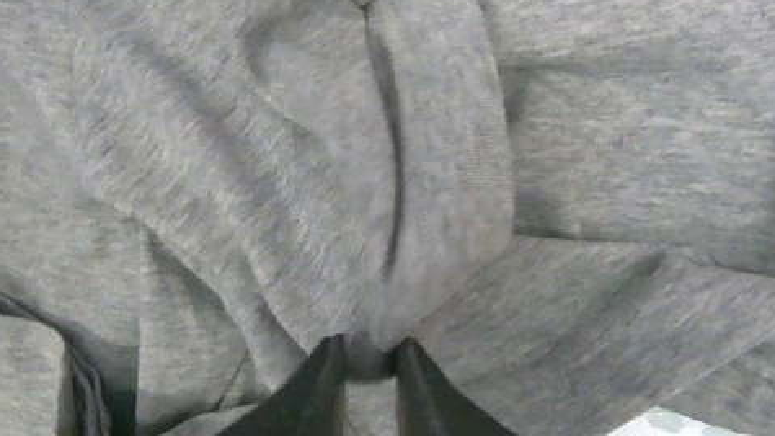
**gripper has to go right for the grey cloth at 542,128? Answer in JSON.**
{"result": true}

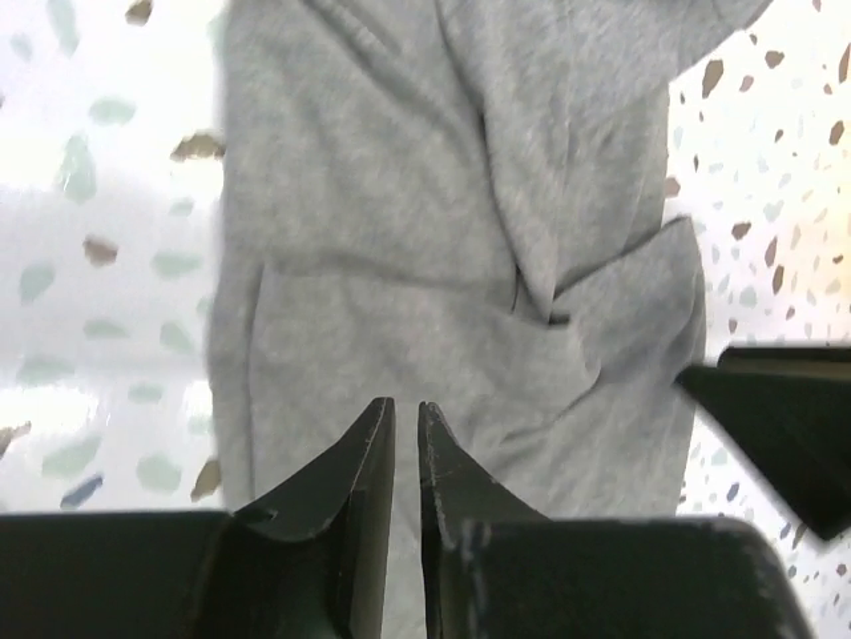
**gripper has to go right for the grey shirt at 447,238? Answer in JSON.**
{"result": true}

